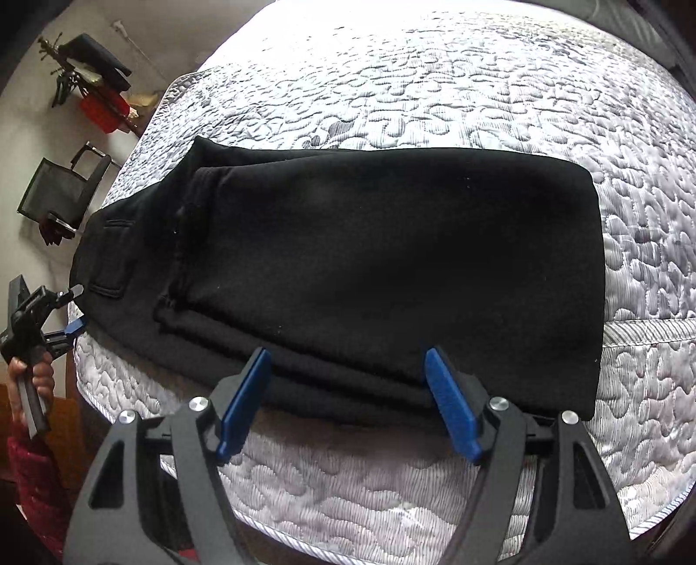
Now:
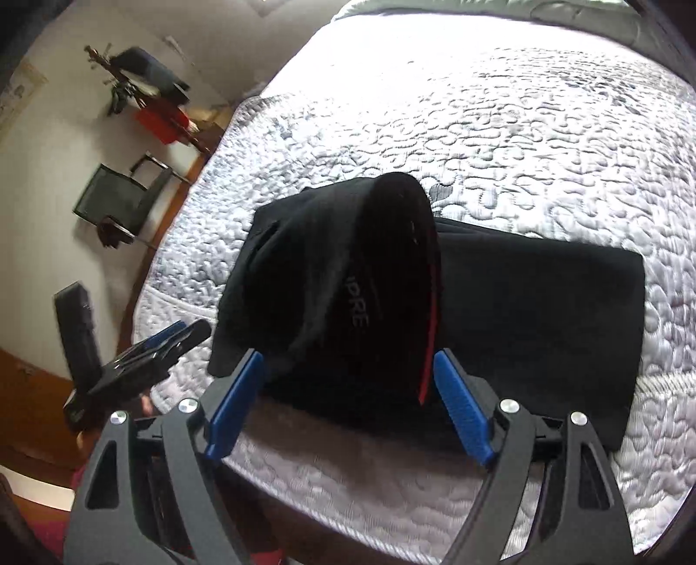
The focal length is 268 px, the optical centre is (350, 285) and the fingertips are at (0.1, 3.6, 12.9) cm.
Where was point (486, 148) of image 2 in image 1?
[398, 85]
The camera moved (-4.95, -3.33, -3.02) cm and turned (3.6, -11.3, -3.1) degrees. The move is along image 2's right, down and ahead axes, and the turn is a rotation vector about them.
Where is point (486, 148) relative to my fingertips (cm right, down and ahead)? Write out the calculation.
Match in image 1: (398, 85)
Lens distortion: too large to triangulate
Estimated depth ≈ 23.6 cm
Right of the camera ≈ 14.8 cm
Down from the camera ≈ -14.9 cm
From the fingertips = (right, down, depth) - fingertips = (14.8, -14.9, 23.6) - (0.1, 3.6, 12.9) = (14.7, -18.5, 10.7) cm
Is that point where the fingertips would close? no
